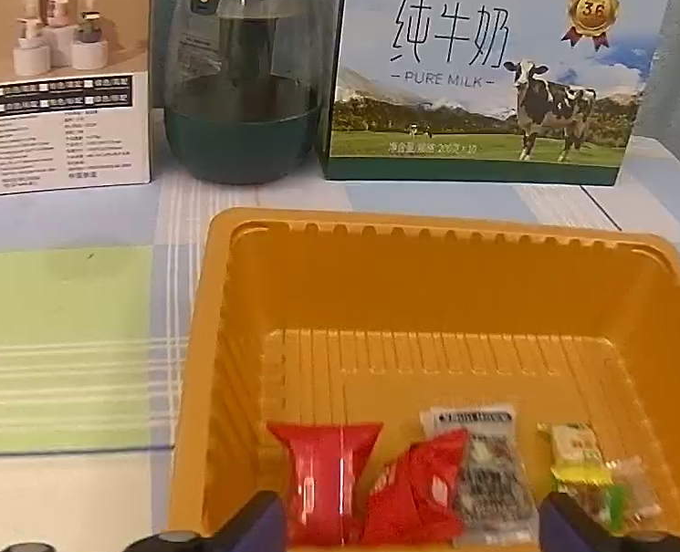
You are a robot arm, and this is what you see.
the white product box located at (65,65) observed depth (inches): 18.1
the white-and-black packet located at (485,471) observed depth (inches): 11.6
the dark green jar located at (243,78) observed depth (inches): 19.1
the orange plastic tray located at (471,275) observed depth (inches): 15.1
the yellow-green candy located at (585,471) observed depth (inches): 12.1
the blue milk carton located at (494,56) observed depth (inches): 20.2
